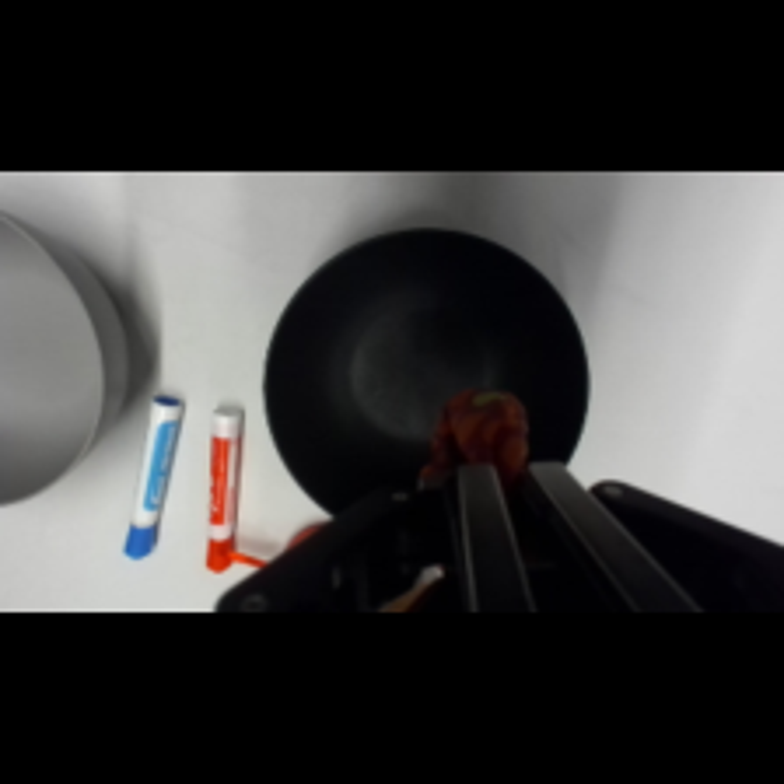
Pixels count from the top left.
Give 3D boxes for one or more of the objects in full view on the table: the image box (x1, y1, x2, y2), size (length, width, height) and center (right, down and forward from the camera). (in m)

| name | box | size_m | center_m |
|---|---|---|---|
| blue marker | [126, 396, 186, 560] | [0.124, 0.020, 0.018] | [-0.165, 0.061, 0.297] |
| red marker | [206, 406, 245, 574] | [0.121, 0.020, 0.017] | [-0.116, 0.070, 0.299] |
| black bowl | [266, 231, 588, 514] | [0.173, 0.147, 0.060] | [0.016, -0.015, 0.259] |

